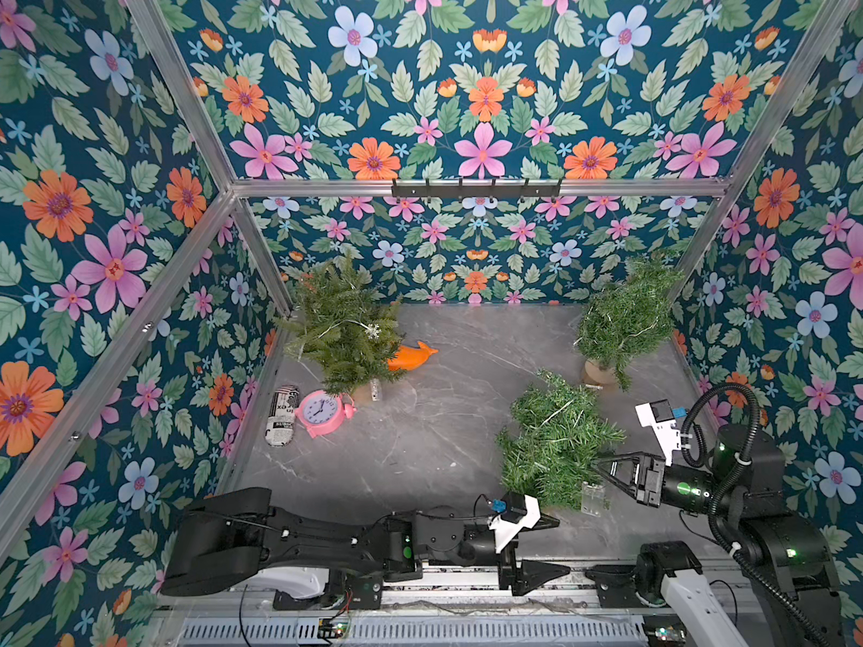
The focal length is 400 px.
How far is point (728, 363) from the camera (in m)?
0.993
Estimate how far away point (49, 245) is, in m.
0.554
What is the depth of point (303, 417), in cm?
95.7
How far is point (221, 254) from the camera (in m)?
0.953
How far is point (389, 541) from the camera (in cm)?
56.7
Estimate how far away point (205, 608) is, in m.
0.731
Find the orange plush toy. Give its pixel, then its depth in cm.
(407, 357), 106.0 cm
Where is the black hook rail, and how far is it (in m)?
(397, 191), 0.934 m
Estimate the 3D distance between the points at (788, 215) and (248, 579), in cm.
111.2
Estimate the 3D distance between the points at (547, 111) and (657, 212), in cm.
40.4
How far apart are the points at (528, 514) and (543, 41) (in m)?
0.819
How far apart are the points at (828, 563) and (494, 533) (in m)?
0.376
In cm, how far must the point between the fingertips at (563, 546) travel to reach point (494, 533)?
11.1
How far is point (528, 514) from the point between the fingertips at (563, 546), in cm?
12.4
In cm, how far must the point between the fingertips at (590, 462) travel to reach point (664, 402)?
14.0
